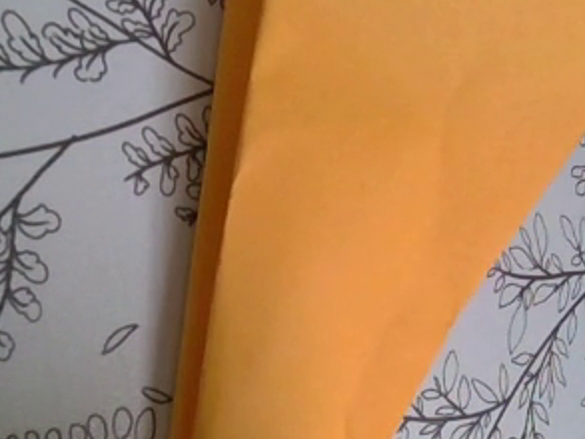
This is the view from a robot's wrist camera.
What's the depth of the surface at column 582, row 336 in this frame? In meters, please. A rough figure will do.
approx. 0.15 meters

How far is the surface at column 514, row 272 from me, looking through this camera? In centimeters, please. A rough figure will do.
approx. 13 centimeters

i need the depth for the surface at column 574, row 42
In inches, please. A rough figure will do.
approx. 5 inches

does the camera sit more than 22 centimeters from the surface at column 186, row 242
nope

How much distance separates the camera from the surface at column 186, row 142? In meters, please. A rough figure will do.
approx. 0.09 meters

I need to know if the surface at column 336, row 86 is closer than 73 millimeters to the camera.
nope

